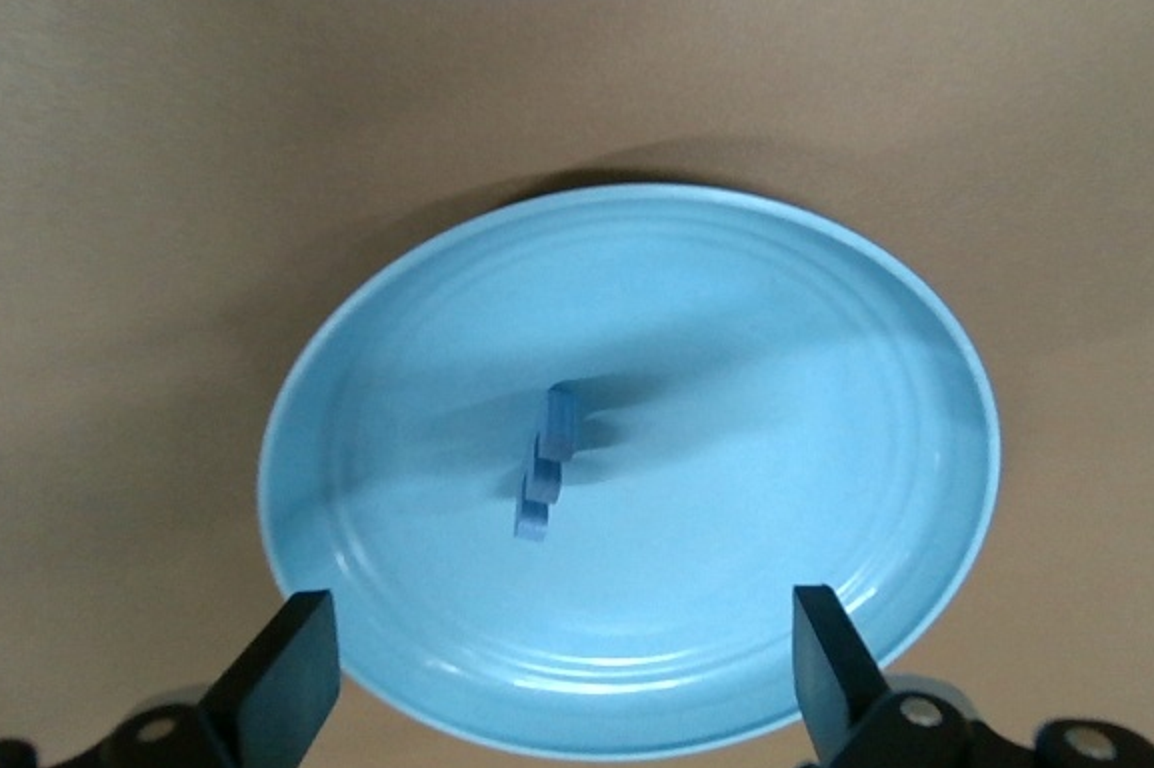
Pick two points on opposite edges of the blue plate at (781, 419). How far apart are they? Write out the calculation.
Real size ~ 19.1 cm
Edge pixels: (261, 472), (997, 472)
Apparent size = 997 - 261 = 736 px
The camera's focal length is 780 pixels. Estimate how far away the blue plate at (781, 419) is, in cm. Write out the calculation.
Depth = focal length * real size / apparent size = 780 * 19.1 / 736 = 20.2 cm
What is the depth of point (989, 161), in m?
0.192
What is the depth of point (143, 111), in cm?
17.4
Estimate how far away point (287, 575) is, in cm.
20.9
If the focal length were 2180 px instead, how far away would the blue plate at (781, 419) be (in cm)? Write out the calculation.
Depth = focal length * real size / apparent size = 2180 * 19.1 / 736 = 56.6 cm
